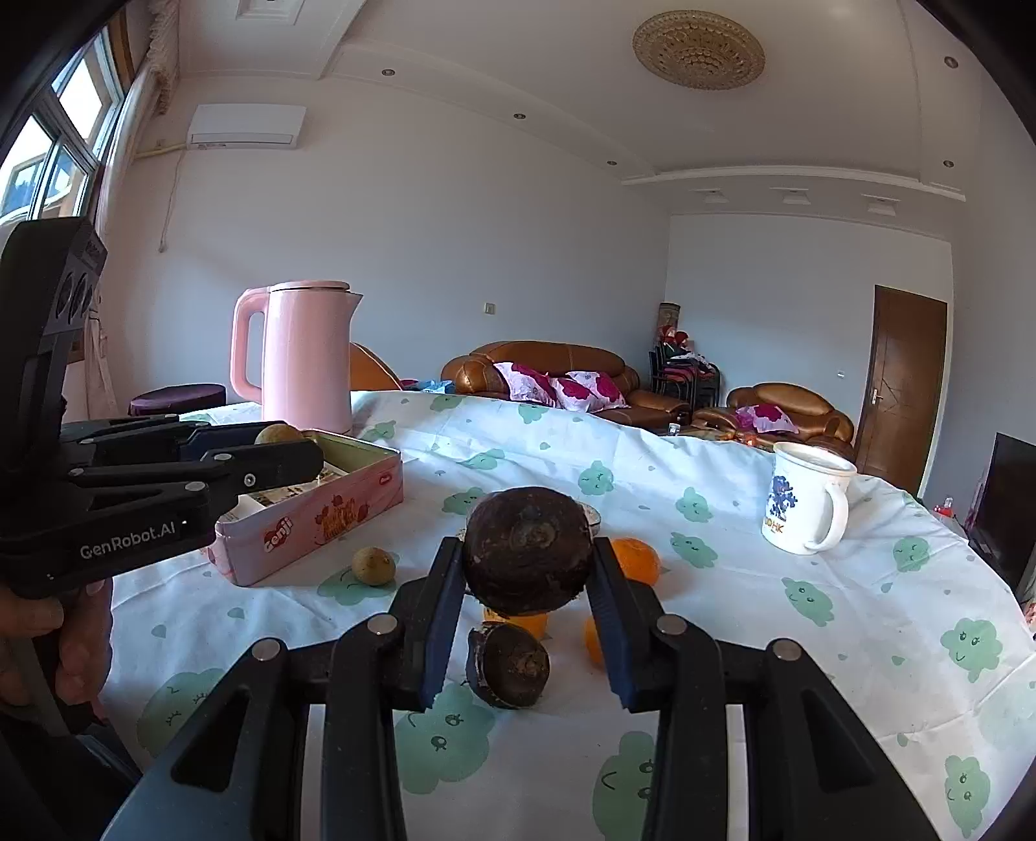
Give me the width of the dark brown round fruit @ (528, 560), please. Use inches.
1.4in.

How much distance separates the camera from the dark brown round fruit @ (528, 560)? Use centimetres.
10.2cm.

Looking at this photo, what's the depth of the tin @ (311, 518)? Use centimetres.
26.3cm.

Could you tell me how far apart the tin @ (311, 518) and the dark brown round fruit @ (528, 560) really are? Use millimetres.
227mm.

